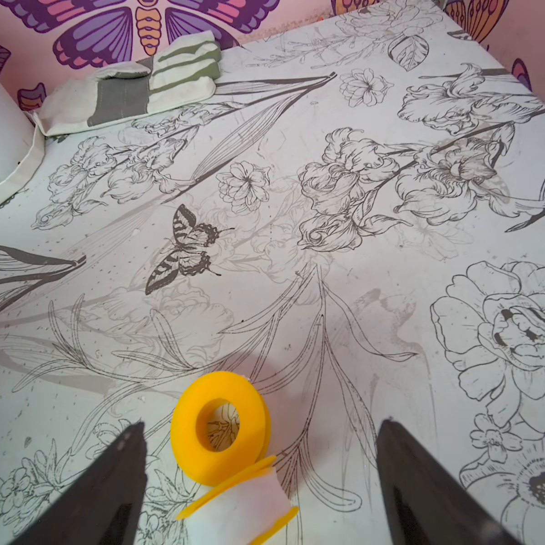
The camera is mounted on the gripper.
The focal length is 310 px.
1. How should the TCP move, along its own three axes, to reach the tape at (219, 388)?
Move the gripper 2.8 cm to the left, 6.3 cm down and 7.8 cm forward.
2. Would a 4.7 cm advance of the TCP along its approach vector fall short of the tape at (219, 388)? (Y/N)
Y
